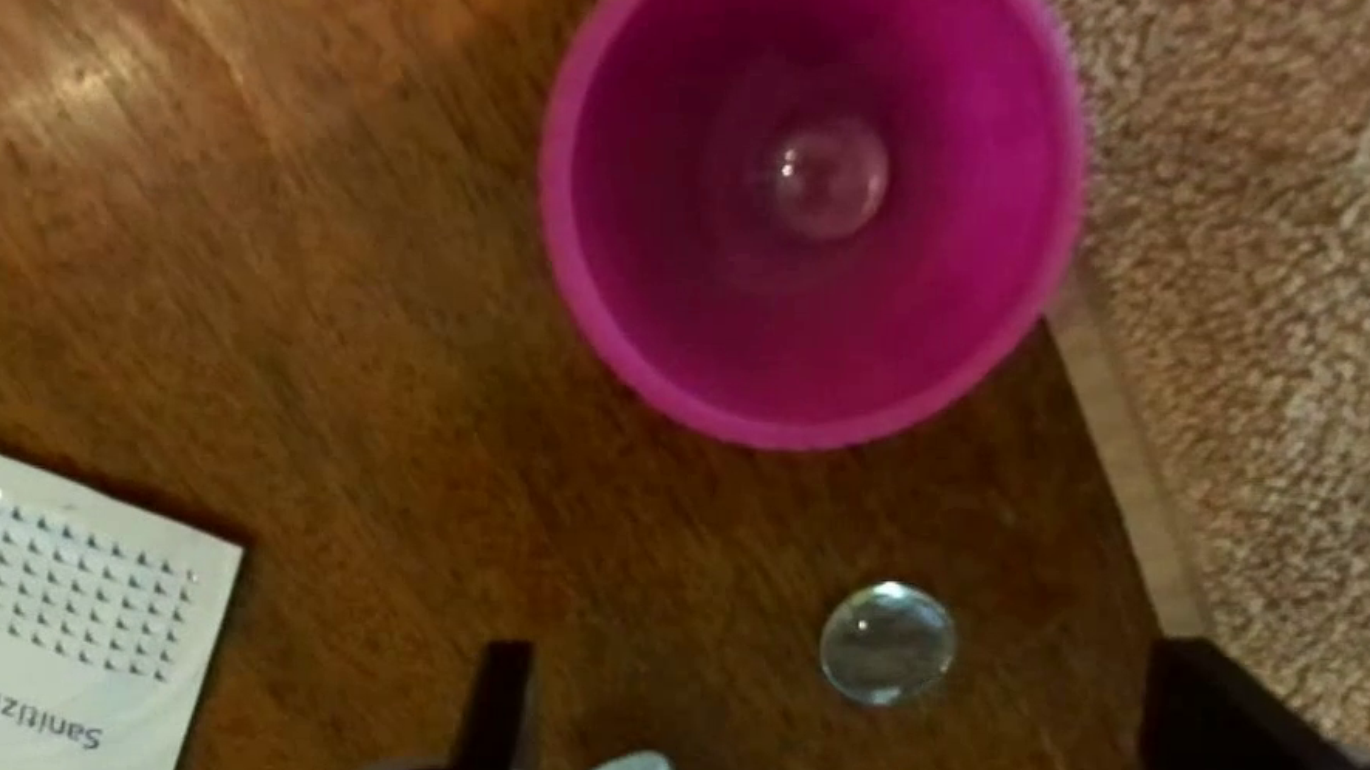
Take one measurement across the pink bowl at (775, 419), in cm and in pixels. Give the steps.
Actual size ≈ 5.9 cm
Edges: (541, 207), (1083, 207)
Size in the image = 1083 - 541 = 542 px
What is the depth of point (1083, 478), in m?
0.169
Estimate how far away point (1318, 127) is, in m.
0.149
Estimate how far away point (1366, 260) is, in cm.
15.5
